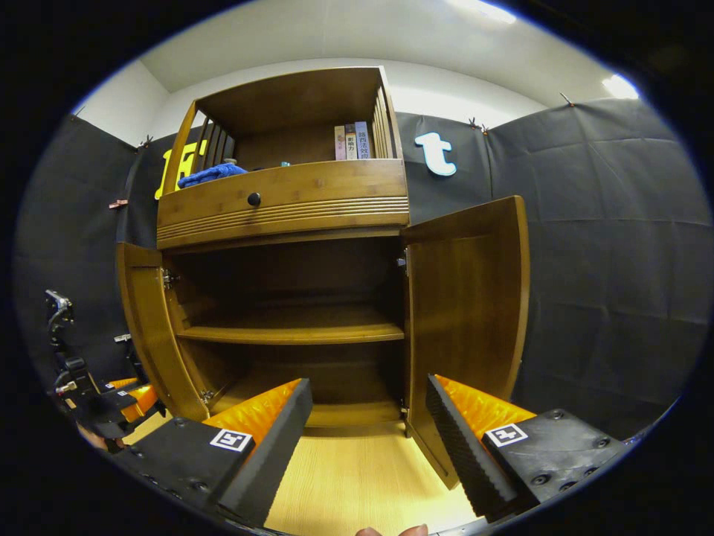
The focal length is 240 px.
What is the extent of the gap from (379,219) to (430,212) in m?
0.69

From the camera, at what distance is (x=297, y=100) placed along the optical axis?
1.897 feet

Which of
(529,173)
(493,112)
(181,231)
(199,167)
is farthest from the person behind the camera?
(493,112)

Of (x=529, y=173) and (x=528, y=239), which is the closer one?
(x=528, y=239)

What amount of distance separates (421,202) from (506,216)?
3.016 ft

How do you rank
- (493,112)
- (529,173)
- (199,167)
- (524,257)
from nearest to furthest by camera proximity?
(524,257) → (199,167) → (529,173) → (493,112)

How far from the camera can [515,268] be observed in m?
0.16

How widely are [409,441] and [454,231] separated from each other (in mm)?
606

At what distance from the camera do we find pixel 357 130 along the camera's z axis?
641 millimetres

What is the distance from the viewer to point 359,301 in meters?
0.80

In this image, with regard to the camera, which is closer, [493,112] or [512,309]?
[512,309]

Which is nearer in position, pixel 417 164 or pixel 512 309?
pixel 512 309

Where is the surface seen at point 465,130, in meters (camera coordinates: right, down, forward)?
(0.609, -0.897, 1.047)

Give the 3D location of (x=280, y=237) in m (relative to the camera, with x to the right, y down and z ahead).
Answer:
(-0.146, -0.066, 0.436)

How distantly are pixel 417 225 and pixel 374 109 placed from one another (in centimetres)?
64.1

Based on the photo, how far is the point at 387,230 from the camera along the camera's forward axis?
17.24 inches

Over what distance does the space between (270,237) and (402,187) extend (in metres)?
0.28

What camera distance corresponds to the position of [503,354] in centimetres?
17.0

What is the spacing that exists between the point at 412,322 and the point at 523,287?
11.35 inches

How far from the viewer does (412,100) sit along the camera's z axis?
3.430 feet

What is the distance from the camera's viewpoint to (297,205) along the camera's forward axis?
42.2cm

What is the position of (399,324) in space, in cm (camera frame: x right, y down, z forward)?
(9.6, 14.5, 51.4)

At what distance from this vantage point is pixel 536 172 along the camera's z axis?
2.539ft
